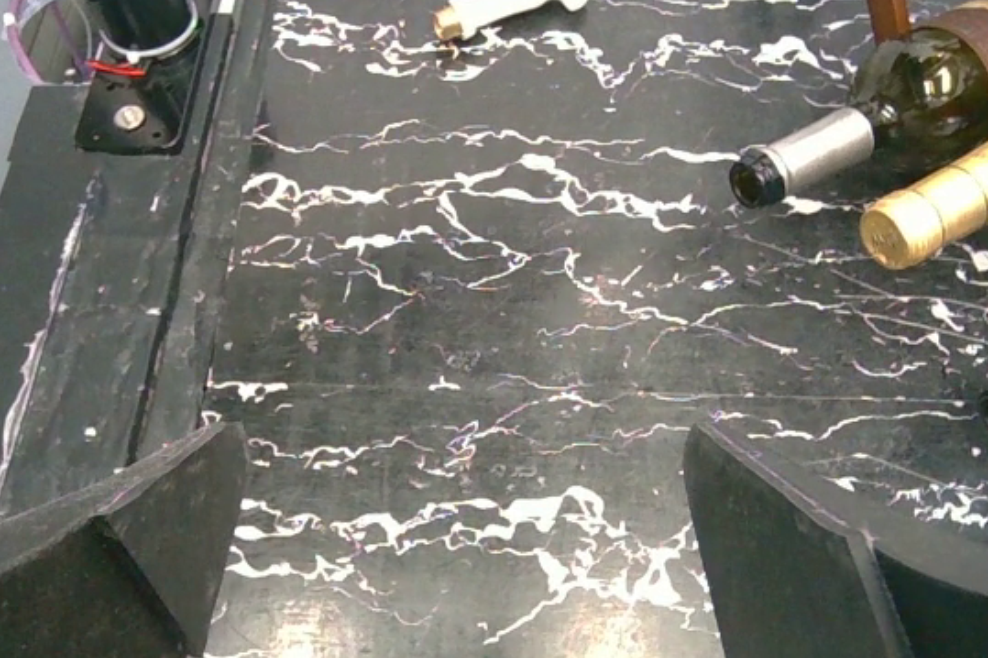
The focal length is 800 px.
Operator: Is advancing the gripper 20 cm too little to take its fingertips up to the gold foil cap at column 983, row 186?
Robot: no
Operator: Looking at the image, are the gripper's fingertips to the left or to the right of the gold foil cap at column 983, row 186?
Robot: left
